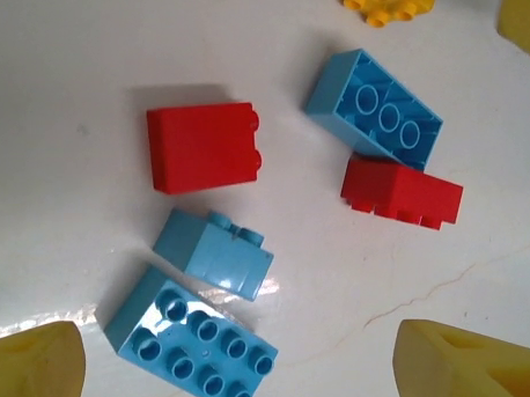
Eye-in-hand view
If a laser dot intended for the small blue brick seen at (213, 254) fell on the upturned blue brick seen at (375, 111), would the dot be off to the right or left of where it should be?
right
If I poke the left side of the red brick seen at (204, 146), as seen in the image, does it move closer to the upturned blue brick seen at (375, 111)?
yes
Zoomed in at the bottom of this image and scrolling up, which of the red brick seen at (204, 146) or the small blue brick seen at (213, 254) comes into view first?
the small blue brick
